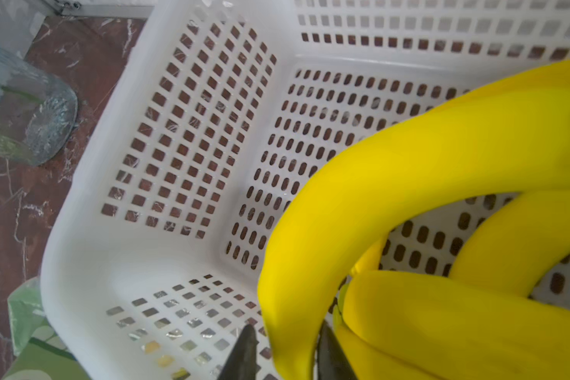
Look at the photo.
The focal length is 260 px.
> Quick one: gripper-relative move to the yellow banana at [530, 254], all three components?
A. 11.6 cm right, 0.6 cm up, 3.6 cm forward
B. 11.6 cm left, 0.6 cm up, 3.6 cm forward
A. 11.6 cm right, 0.6 cm up, 3.6 cm forward
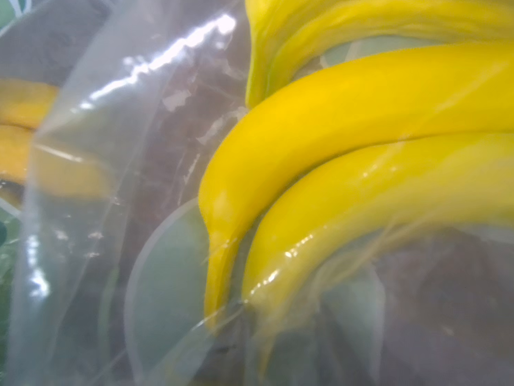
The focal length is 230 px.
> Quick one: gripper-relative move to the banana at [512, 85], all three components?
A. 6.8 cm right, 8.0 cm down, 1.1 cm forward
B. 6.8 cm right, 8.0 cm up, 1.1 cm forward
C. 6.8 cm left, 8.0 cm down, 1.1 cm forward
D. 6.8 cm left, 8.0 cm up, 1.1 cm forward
B. 6.8 cm right, 8.0 cm up, 1.1 cm forward
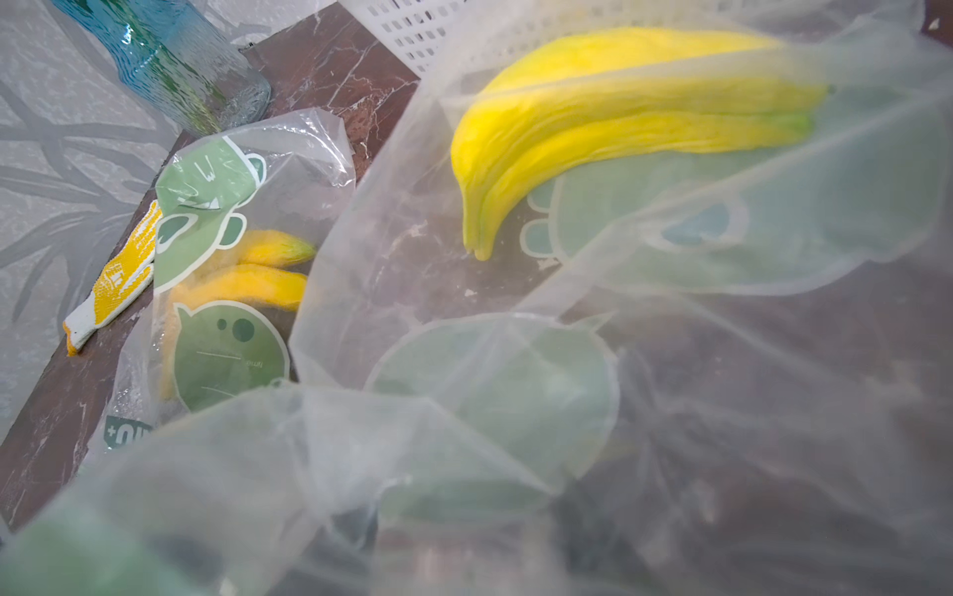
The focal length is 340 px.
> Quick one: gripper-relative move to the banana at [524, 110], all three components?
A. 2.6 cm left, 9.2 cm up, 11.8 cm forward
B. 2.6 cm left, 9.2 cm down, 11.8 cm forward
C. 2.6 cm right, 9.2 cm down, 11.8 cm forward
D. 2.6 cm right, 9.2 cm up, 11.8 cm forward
D. 2.6 cm right, 9.2 cm up, 11.8 cm forward
